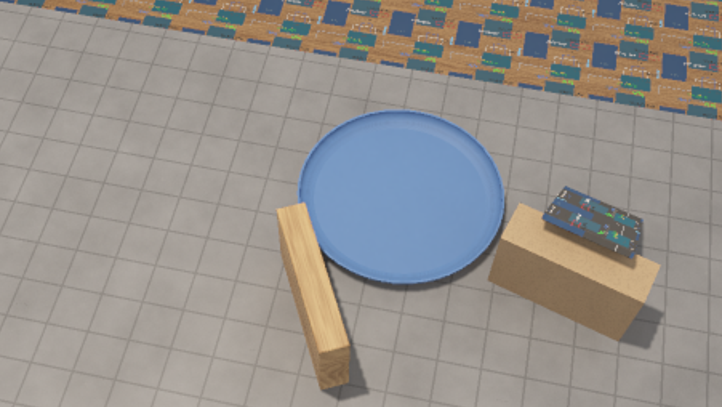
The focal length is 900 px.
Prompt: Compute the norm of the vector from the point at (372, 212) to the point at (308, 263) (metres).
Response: 0.121

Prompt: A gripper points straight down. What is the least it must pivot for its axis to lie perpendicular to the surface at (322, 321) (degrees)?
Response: 0

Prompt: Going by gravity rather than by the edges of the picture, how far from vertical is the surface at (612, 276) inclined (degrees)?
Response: 89

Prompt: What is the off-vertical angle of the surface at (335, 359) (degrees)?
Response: 0

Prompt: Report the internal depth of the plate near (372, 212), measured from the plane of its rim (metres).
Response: 0.010

